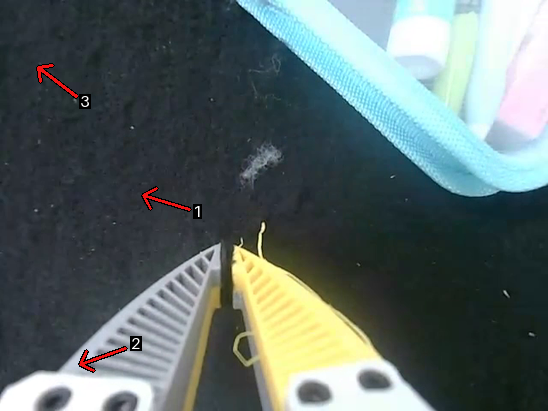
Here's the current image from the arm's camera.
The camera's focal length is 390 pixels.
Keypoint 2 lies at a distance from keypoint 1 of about 8 cm.
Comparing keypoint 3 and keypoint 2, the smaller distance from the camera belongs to keypoint 2.
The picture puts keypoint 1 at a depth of 15 cm.
